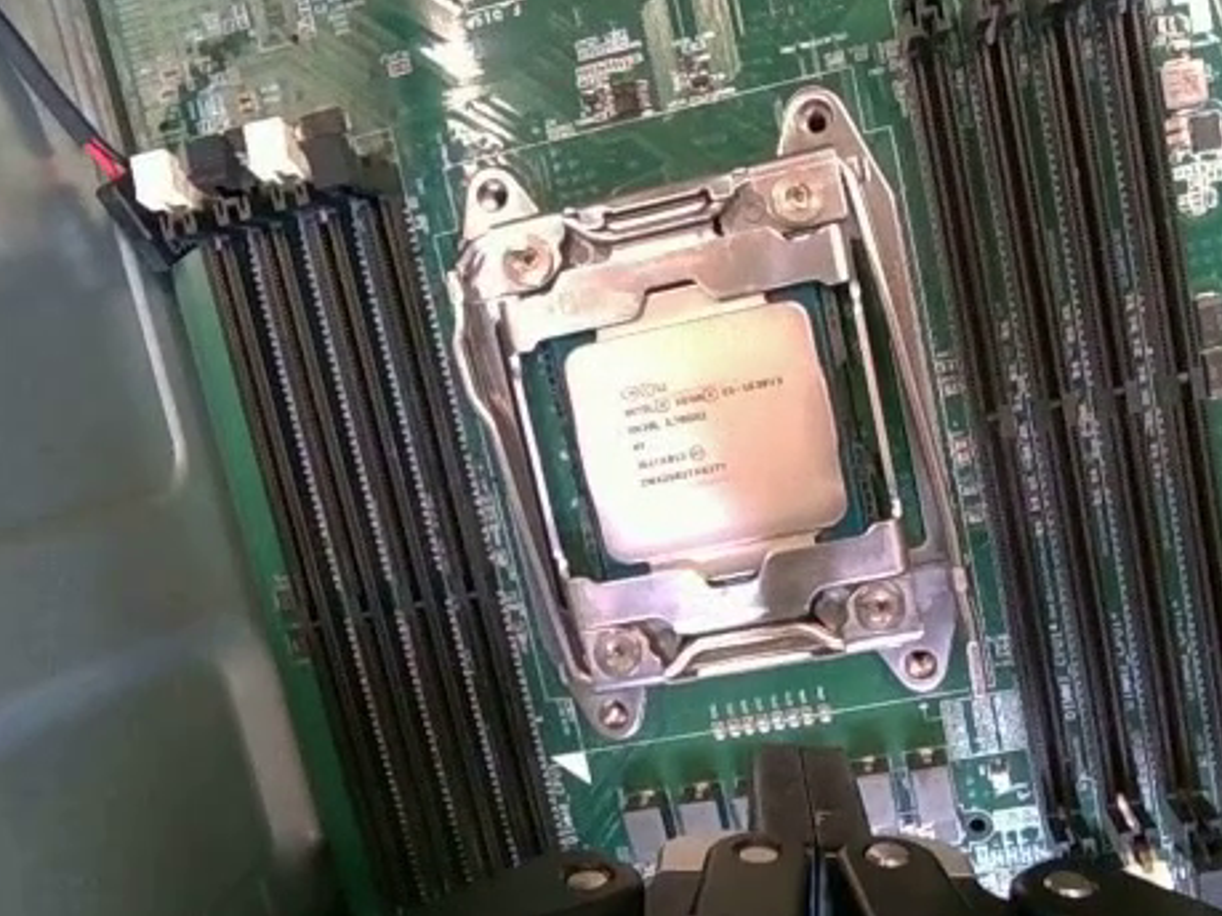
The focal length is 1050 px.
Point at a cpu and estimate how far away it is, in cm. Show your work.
Location: (698, 438)
Opposite edges: (580, 464), (831, 403)
Size in pixels = sqrt((831 - 580)**2 + (464 - 403)**2) = 258 px
Real size ~ 4.4 cm
Distance from the camera = focal length * real size / size in pixels = 1050 * 4.4 / 258 = 17.9 cm
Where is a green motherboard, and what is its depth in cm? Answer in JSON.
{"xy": [666, 6], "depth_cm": 17.5}
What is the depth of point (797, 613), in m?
0.18
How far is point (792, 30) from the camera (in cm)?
17.3
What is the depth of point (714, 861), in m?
0.11
